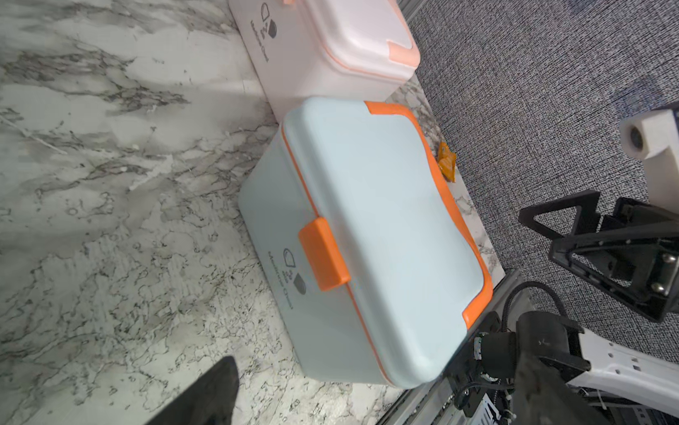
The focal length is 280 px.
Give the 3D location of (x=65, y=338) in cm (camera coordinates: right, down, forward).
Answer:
(-18.0, 7.8, 20.7)

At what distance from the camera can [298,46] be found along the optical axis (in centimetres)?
30.3

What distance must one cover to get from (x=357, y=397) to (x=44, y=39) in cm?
42.4

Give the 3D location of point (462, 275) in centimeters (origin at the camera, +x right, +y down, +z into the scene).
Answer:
(10.7, 5.1, 22.9)

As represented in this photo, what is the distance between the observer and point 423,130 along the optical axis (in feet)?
2.015

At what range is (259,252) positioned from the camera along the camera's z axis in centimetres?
29.3

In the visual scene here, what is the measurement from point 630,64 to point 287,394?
29.30 inches

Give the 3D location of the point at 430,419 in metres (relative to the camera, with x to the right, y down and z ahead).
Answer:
(0.119, 0.250, 0.347)

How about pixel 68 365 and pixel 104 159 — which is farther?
pixel 104 159

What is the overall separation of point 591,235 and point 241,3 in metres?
0.449

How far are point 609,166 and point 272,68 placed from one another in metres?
0.647

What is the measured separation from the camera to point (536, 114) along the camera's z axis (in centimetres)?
57.7

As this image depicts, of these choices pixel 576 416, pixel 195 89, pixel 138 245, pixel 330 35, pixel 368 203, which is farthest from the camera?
pixel 195 89

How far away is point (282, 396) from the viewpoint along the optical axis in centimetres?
26.7

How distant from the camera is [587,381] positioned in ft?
1.062

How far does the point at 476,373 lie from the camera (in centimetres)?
40.2

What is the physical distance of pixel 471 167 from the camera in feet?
2.313

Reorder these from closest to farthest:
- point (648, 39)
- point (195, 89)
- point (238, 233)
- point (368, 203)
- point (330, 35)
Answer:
point (368, 203), point (330, 35), point (238, 233), point (195, 89), point (648, 39)

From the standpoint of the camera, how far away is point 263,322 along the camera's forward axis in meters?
0.281

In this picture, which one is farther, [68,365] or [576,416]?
[68,365]

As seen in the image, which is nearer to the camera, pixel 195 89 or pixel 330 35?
pixel 330 35

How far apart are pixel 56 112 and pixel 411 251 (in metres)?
0.300

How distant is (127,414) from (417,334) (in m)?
0.206
